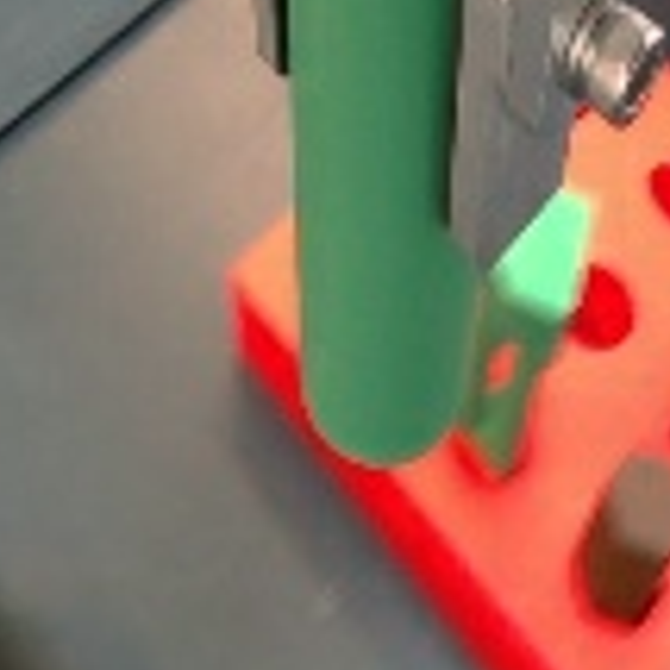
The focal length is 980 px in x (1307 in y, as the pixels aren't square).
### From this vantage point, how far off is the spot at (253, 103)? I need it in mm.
Roughly 550 mm from the viewpoint.

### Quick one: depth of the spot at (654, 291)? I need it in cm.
The depth is 44.2 cm.

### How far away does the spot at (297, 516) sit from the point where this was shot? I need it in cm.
I'd estimate 44.9 cm.

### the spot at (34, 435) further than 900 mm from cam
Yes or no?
no

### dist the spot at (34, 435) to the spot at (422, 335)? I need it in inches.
About 13.3 in.

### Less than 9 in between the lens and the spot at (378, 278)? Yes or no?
yes

